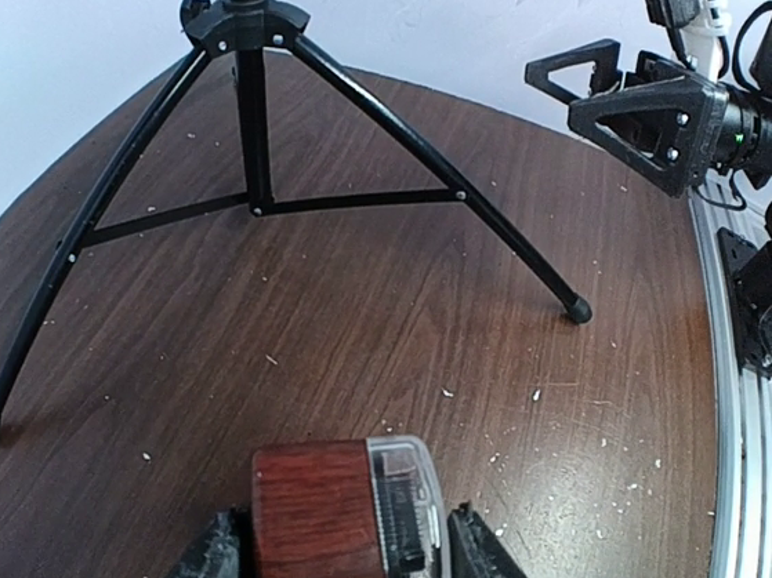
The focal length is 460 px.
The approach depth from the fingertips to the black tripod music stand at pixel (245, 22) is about 7.8 in.
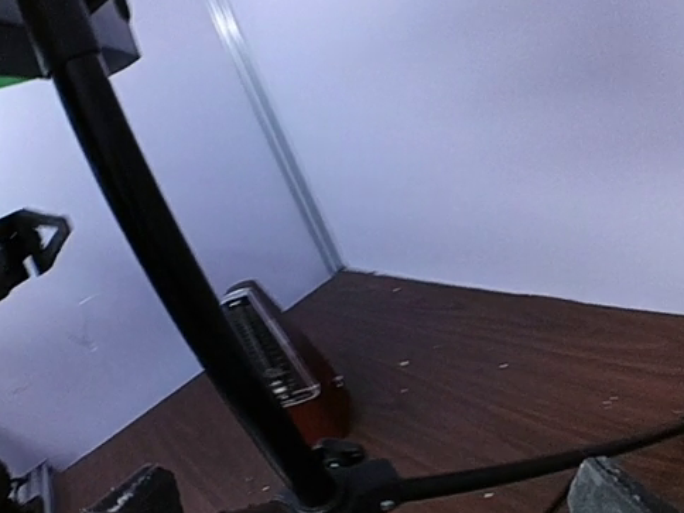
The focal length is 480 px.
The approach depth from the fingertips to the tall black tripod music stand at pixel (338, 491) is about 2.7 in.
